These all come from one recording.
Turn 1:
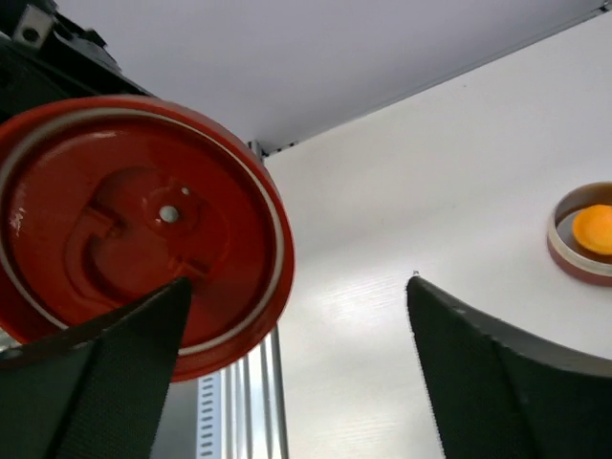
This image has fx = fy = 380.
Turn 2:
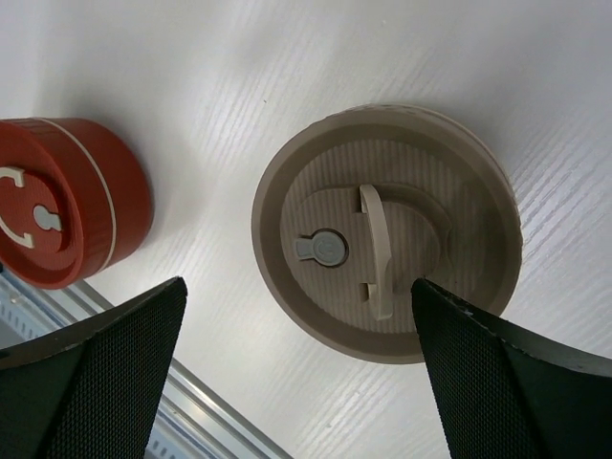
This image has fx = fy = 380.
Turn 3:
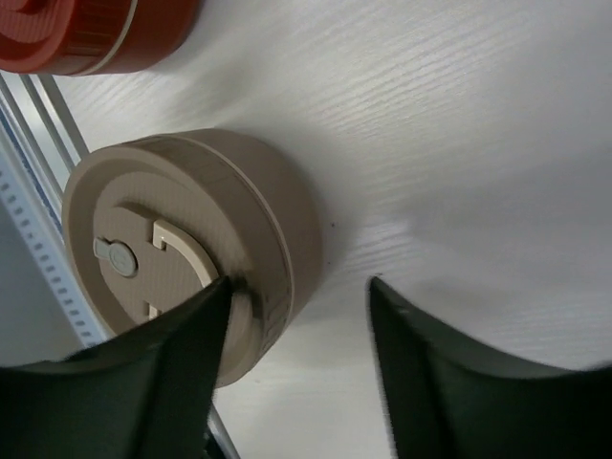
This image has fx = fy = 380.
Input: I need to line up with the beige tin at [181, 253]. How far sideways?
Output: Left by 0.046 metres
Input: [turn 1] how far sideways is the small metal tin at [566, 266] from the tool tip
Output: Right by 0.305 metres
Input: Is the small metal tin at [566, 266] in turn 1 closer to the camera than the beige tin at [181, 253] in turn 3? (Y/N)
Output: N
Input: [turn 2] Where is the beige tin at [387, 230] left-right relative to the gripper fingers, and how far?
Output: Right by 0.035 metres
